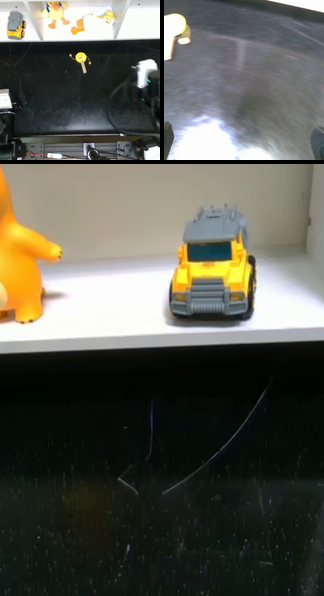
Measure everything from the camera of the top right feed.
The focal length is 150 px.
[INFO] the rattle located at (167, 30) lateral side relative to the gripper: left
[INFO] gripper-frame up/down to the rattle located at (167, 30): up 0.9 in
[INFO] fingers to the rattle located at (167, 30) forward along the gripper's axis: 9.7 in
